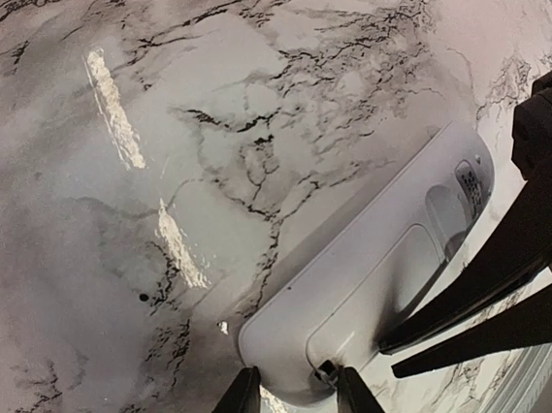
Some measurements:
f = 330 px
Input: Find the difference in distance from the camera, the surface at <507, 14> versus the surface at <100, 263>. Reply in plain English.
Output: Behind the surface at <100, 263>, at a greater camera distance, sits the surface at <507, 14>, by 110 mm.
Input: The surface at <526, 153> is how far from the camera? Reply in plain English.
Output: The camera sees the surface at <526, 153> at a depth of 86 mm.
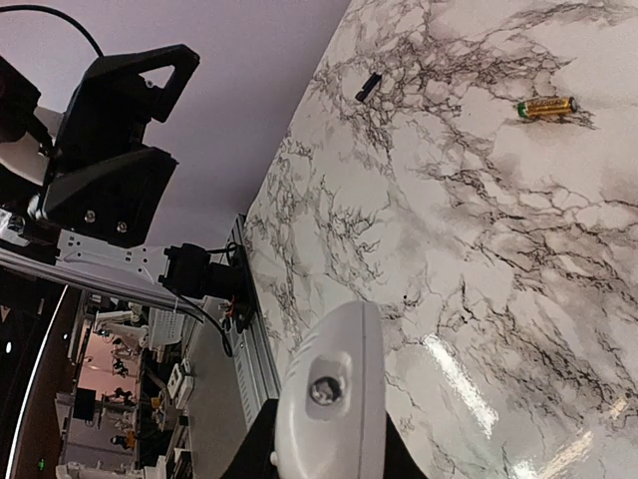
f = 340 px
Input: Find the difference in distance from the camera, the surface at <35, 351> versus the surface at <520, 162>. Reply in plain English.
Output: Behind the surface at <520, 162>, at a greater camera distance, sits the surface at <35, 351>, by 3284 mm.
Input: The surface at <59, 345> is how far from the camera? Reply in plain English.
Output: The camera sees the surface at <59, 345> at a depth of 3658 mm.
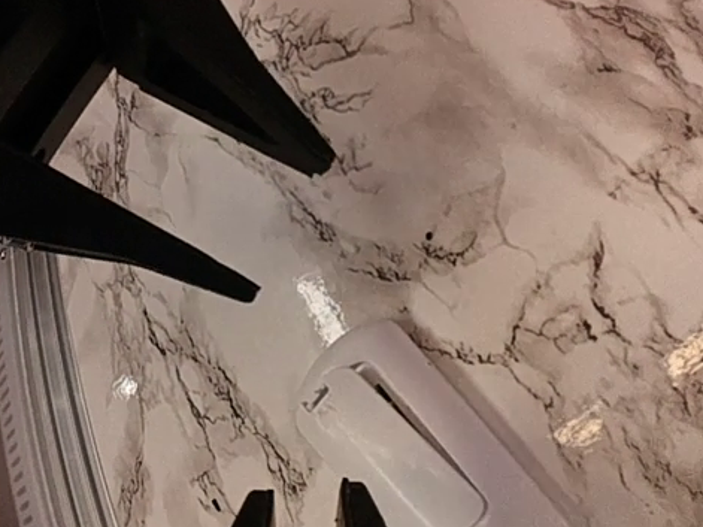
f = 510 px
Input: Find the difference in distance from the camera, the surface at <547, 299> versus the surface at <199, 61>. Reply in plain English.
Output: Behind the surface at <199, 61>, at a greater camera distance, sits the surface at <547, 299>, by 41 mm.
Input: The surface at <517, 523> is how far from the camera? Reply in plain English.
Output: The camera sees the surface at <517, 523> at a depth of 120 mm.
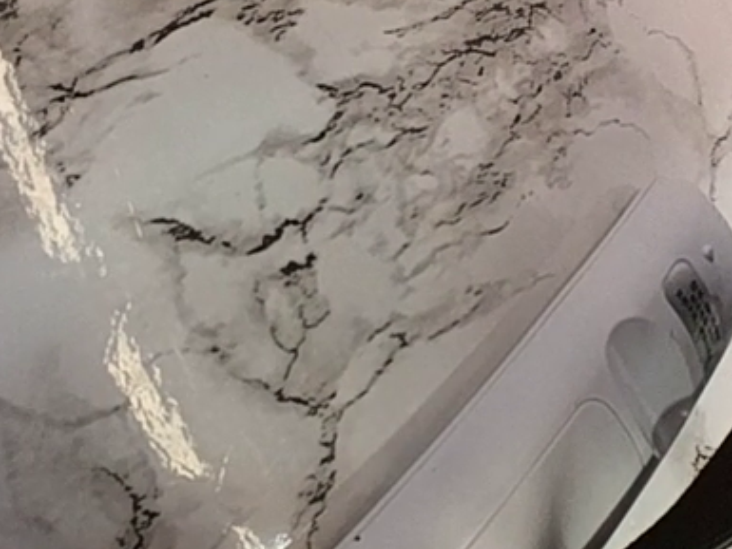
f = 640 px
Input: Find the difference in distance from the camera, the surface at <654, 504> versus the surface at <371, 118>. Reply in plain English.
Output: Behind the surface at <371, 118>, at a greater camera distance, sits the surface at <654, 504>, by 30 mm.
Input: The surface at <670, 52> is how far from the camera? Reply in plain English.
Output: The camera sees the surface at <670, 52> at a depth of 167 mm.
